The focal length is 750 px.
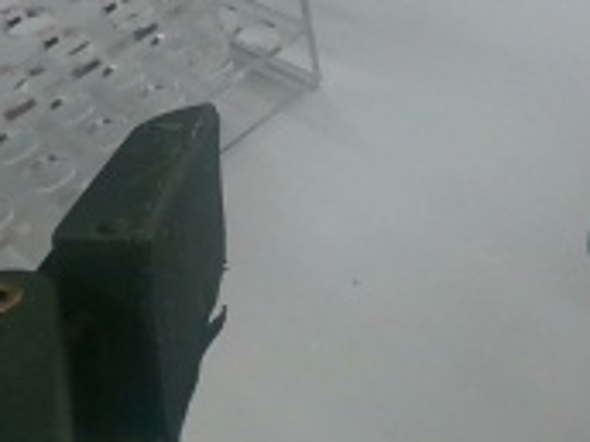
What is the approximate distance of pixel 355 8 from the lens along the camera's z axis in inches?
13.77

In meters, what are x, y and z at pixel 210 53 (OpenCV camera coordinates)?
(-0.030, -0.061, 0.271)

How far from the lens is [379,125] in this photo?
0.292 m

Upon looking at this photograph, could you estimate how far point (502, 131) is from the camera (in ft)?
0.910

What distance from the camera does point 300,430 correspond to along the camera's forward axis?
0.213m

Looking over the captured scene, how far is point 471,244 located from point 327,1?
16.7 cm

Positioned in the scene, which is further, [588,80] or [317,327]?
[588,80]

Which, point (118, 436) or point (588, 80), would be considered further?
point (588, 80)

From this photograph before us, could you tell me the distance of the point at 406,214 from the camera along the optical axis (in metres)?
0.259

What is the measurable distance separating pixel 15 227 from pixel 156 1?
0.281 feet

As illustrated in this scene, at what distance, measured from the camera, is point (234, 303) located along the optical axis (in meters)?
0.246

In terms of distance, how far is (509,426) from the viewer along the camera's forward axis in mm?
202

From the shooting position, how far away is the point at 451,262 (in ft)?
0.791

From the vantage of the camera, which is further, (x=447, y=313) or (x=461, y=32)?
(x=461, y=32)

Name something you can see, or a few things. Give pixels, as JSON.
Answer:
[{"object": "clear rack", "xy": [60, 66]}]

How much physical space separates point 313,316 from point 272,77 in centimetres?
12.5

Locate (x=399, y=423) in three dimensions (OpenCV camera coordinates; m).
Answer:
(0.029, 0.055, 0.208)

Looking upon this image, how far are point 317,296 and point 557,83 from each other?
13.6 centimetres
